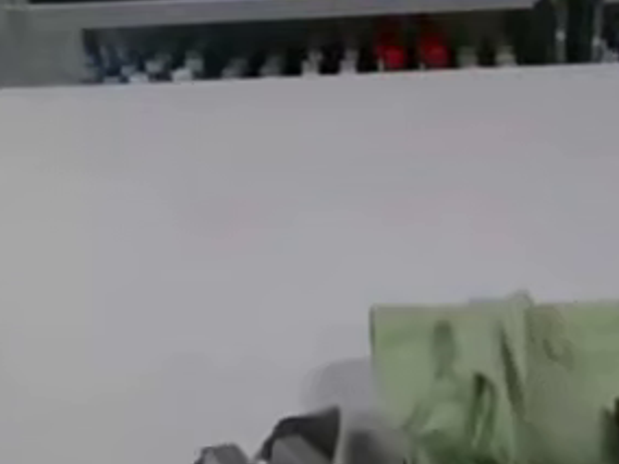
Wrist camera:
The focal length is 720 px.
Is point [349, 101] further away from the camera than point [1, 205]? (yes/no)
Yes

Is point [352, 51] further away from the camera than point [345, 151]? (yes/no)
Yes

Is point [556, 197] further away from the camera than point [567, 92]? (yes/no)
No

